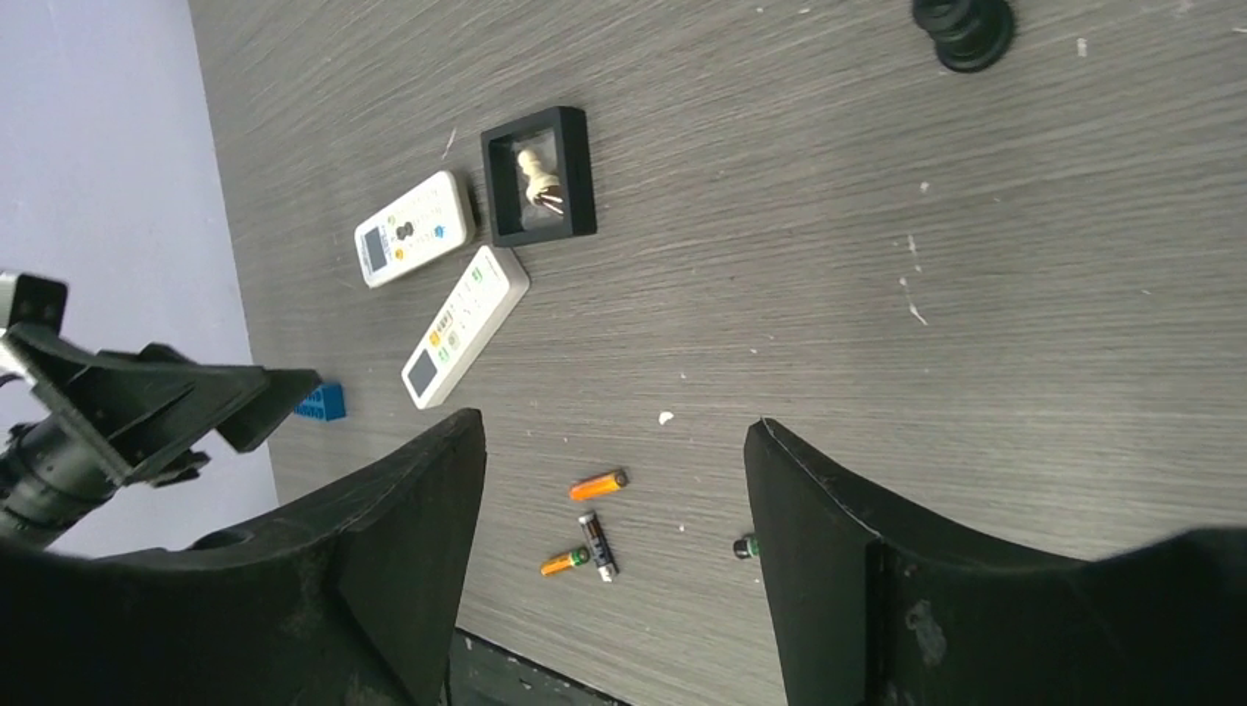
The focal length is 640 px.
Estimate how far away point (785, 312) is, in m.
0.293
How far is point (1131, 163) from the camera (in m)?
0.207
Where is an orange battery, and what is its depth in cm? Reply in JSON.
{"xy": [603, 484], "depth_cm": 37.6}
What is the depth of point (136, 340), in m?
0.707
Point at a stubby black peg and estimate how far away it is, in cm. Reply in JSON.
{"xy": [984, 33], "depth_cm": 21.2}
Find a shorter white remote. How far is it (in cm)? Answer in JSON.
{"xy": [491, 287], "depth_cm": 39.6}
